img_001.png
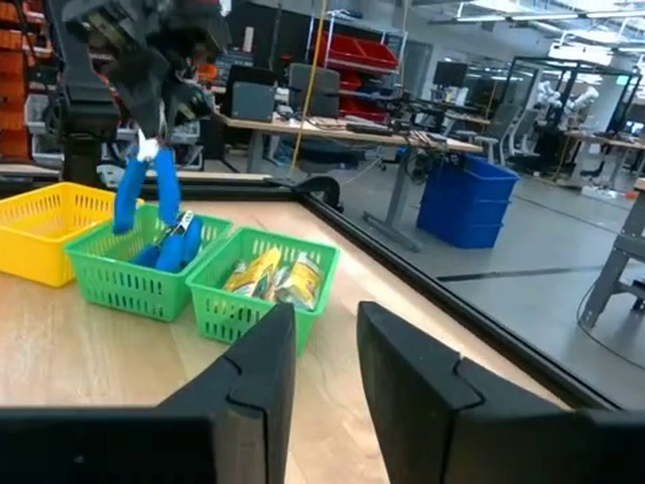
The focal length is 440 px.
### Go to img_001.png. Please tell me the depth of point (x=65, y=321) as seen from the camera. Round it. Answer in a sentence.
From the lens, point (x=65, y=321) is about 1 foot away.

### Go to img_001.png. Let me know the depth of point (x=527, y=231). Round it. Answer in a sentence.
Point (x=527, y=231) appears at a camera distance of 13 feet.

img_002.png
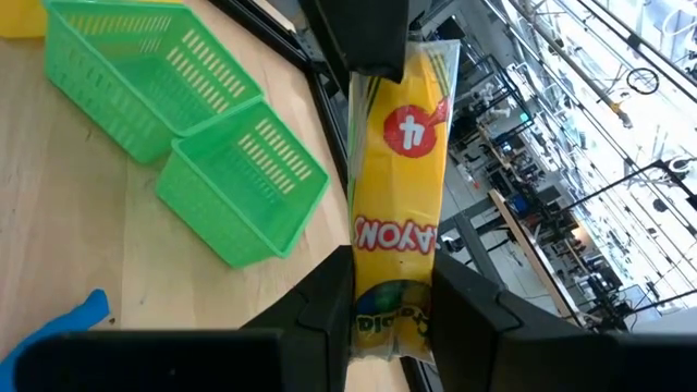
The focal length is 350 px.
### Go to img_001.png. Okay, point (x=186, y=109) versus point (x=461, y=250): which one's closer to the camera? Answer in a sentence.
Point (x=186, y=109) and point (x=461, y=250) differ in depth, and the closer of them is point (x=186, y=109).

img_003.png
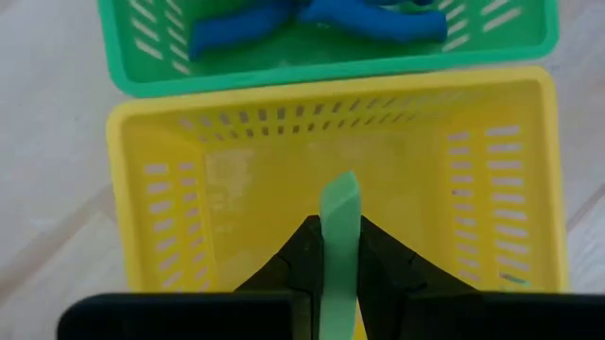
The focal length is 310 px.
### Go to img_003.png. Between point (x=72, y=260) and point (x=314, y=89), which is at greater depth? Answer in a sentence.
Between point (x=314, y=89) and point (x=72, y=260), the one that lies farther from the camera is point (x=72, y=260).

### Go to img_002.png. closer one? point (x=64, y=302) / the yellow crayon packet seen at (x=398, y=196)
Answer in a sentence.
Between the yellow crayon packet seen at (x=398, y=196) and point (x=64, y=302), the nearer to the camera turns out to be the yellow crayon packet seen at (x=398, y=196).

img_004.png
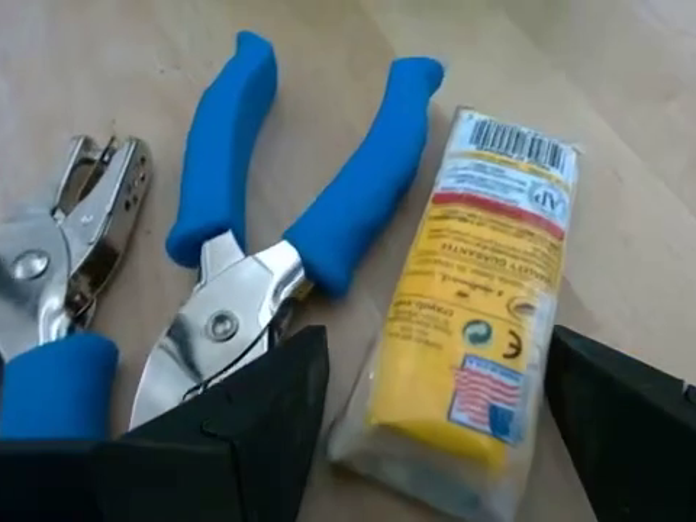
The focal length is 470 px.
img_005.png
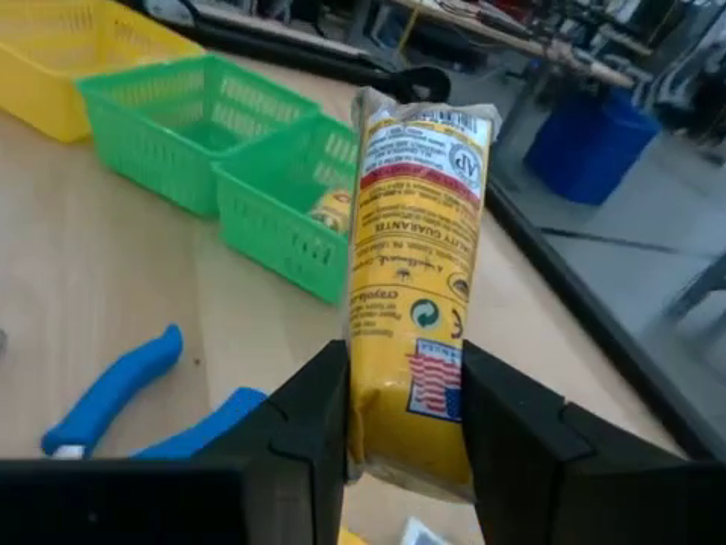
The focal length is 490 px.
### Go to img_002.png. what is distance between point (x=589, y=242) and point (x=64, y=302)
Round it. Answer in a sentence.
The real-world distance between point (x=589, y=242) and point (x=64, y=302) is approximately 13 feet.

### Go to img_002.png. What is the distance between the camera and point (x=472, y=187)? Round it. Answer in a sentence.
The z-distance from the camera to point (x=472, y=187) is 16 feet.

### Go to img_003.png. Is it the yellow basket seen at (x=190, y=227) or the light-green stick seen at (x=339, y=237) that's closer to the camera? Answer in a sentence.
Between the yellow basket seen at (x=190, y=227) and the light-green stick seen at (x=339, y=237), the lens is nearest to the light-green stick.

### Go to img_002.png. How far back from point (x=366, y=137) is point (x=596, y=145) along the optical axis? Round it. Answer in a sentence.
The depth offset of point (x=596, y=145) relative to point (x=366, y=137) is 12 feet.

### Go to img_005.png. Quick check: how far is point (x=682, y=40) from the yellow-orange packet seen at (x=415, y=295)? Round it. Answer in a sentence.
The Euclidean distance from point (x=682, y=40) to the yellow-orange packet seen at (x=415, y=295) measures 18 feet.

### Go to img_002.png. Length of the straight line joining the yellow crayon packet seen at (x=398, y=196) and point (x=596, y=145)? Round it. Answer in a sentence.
Going straight from the yellow crayon packet seen at (x=398, y=196) to point (x=596, y=145) covers 15 feet.

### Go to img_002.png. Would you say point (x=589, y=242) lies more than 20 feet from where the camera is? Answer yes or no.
no

